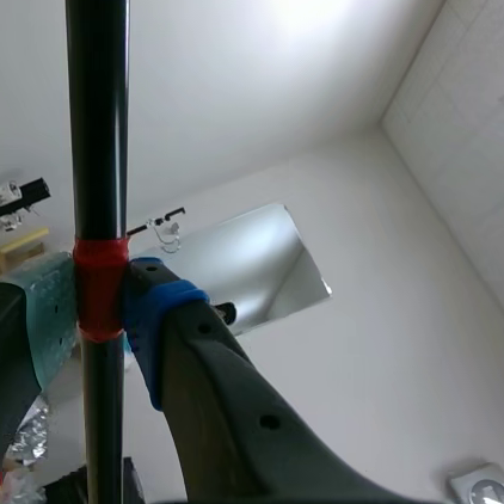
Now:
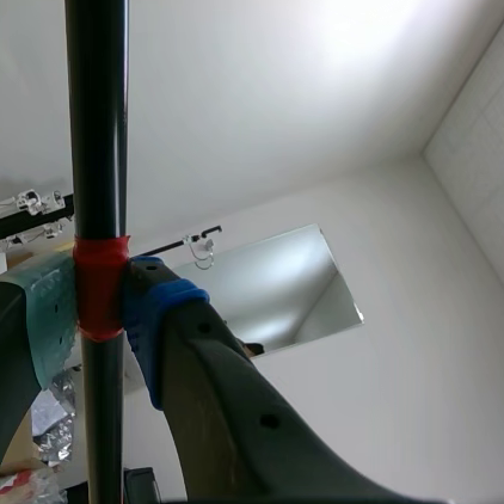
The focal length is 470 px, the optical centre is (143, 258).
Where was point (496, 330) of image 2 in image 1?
[458, 294]
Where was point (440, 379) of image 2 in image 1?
[408, 346]
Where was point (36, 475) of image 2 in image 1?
[10, 476]
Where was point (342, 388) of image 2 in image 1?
[314, 363]
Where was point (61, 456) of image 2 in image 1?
[36, 454]
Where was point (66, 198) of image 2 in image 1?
[22, 188]
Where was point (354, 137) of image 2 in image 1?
[313, 111]
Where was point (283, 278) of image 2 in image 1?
[251, 257]
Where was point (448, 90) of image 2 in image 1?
[402, 59]
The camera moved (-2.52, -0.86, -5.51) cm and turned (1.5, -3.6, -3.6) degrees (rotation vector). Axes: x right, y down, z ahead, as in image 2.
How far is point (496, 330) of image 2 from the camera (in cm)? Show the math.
In image 1: (458, 294)
Lens distortion: too large to triangulate
Depth by eye ≈ 234.3 cm
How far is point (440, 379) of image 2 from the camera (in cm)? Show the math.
In image 1: (408, 346)
Lens distortion: small
With the camera's turn undone = (408, 346) rotated by (-1.5, 3.6, 3.6) degrees = (443, 381)
Shift in x = 443 − 440 = 3 px, too small to triangulate
Depth by eye ≈ 232.0 cm
